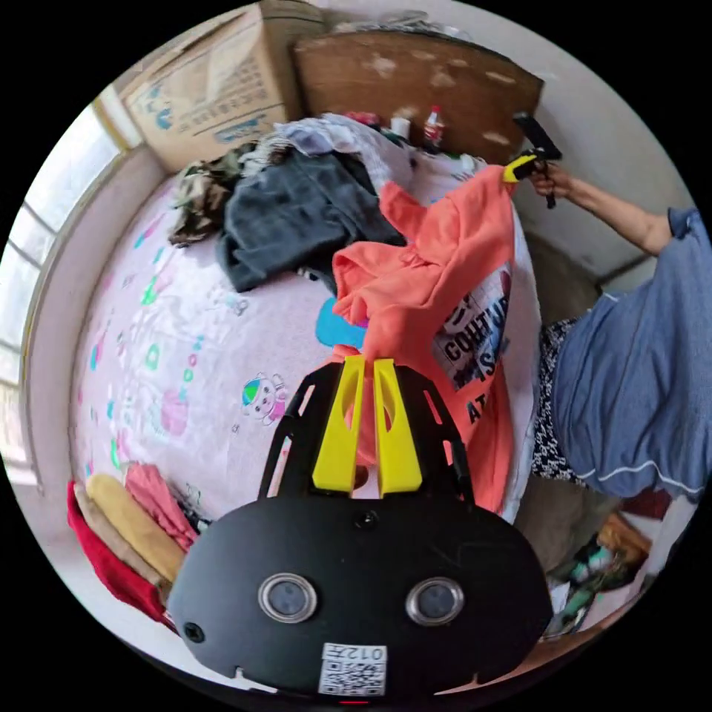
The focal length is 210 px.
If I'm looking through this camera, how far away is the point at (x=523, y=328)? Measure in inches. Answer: 18.5 in.
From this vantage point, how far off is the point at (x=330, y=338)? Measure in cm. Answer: 47.4 cm.
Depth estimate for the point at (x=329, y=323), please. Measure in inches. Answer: 18.9 in.
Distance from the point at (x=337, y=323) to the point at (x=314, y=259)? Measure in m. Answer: 0.205 m.
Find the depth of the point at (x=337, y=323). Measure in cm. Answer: 47.7 cm.
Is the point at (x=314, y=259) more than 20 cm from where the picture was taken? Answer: Yes.
